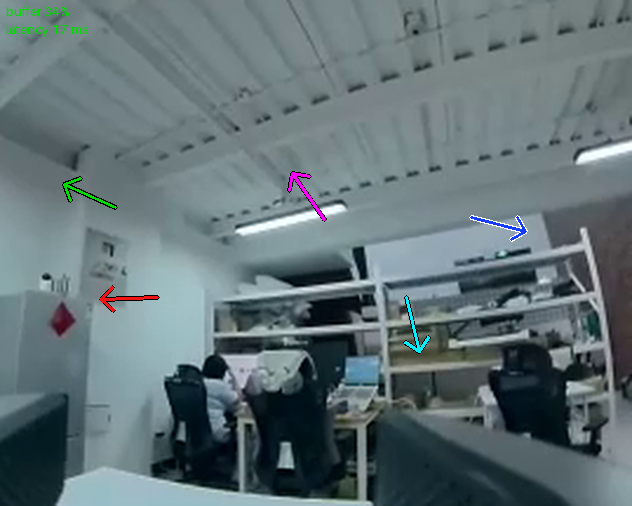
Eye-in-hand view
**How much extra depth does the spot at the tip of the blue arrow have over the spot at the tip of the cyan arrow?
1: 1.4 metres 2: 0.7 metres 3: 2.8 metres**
1

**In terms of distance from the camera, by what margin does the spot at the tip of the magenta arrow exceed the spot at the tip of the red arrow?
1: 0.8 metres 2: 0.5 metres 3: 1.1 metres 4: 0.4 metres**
3

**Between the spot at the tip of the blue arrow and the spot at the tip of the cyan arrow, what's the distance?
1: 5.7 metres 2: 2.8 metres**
2

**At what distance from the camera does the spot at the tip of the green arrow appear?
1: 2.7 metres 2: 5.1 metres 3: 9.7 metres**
1

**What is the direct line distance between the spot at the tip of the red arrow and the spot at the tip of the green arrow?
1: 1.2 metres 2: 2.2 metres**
1

